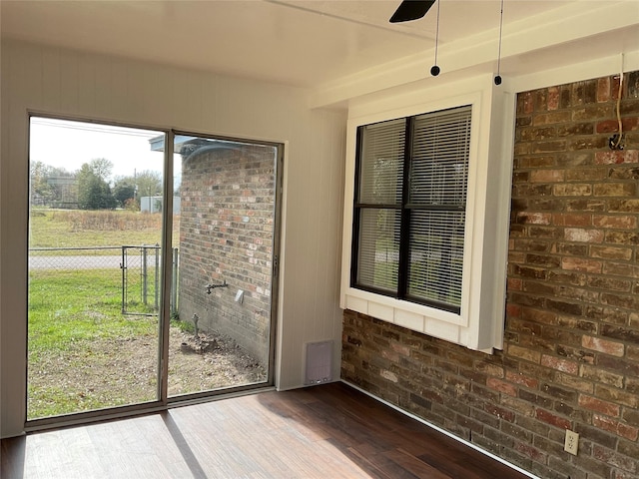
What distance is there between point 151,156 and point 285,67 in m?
1.14

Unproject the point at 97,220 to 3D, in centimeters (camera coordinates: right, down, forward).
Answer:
(-152, -13, 357)

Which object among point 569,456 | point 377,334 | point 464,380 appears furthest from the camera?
point 377,334

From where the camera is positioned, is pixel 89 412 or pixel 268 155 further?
pixel 268 155

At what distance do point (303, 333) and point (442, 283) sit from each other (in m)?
1.45

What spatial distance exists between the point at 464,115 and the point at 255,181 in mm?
1718

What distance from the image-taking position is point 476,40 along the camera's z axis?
2816 mm

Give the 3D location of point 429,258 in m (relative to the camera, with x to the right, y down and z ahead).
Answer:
(0.73, 0.13, 3.45)

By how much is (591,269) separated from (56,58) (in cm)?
338

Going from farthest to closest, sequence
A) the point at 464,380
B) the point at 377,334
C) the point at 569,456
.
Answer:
the point at 377,334, the point at 464,380, the point at 569,456

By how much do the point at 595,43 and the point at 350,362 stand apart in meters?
2.99

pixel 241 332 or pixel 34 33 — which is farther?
pixel 241 332

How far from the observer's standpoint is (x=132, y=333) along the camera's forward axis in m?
3.74

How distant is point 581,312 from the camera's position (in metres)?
2.74

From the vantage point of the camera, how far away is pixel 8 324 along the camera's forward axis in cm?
324

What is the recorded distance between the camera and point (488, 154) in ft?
9.87

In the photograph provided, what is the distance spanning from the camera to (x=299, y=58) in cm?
333

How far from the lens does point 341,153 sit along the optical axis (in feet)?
14.5

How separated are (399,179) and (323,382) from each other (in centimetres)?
190

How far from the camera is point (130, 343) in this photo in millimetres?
3729

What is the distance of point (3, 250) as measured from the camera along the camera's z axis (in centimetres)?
320

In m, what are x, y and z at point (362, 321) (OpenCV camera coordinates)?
(0.36, 0.68, 4.31)
